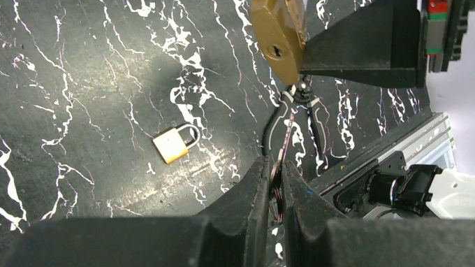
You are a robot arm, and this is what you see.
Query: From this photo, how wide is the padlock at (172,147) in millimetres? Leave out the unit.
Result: 37
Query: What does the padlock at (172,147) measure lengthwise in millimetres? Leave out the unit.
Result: 57
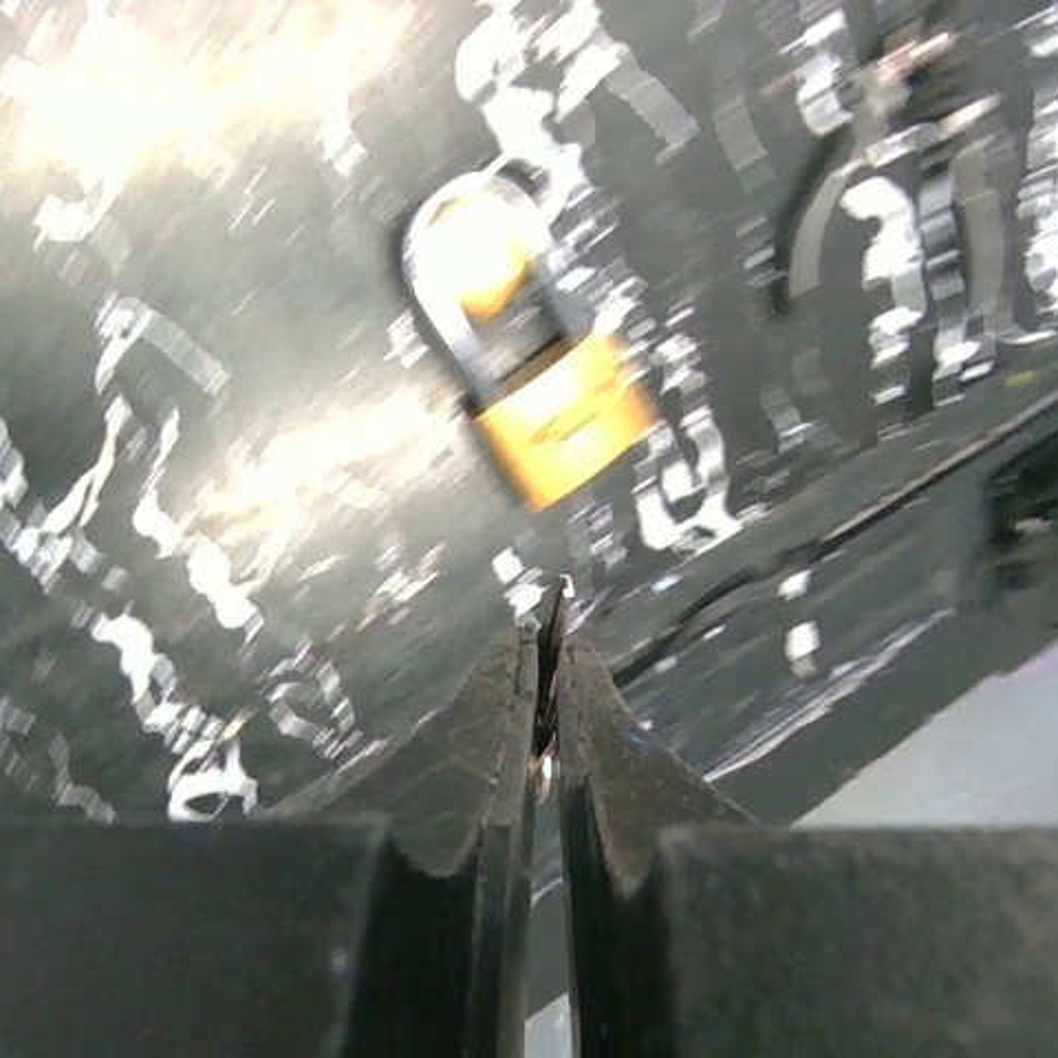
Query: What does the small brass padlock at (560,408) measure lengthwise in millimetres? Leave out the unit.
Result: 111
